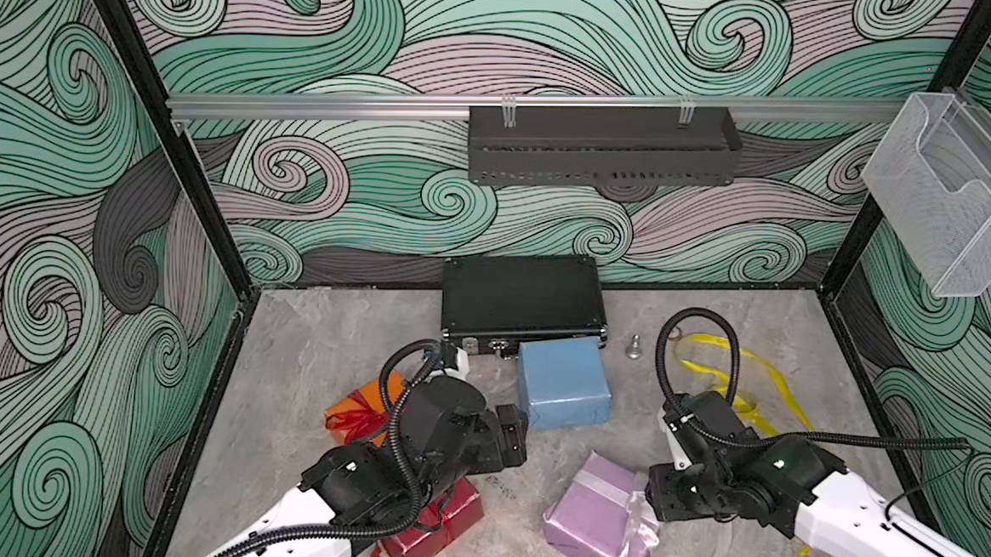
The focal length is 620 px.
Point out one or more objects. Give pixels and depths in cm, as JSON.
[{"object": "black hard case", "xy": [491, 303], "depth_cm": 116.2}]
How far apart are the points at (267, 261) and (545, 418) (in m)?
0.664
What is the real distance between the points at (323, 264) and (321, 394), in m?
0.304
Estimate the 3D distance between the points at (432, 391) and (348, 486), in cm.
10.7
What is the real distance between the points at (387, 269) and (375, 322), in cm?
12.0
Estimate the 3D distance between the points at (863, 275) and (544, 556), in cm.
81.4
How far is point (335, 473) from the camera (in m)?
0.522
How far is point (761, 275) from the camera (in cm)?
127.1
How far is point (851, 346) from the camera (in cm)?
120.8
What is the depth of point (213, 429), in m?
1.026
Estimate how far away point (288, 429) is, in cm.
102.5
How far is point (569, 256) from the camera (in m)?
1.229
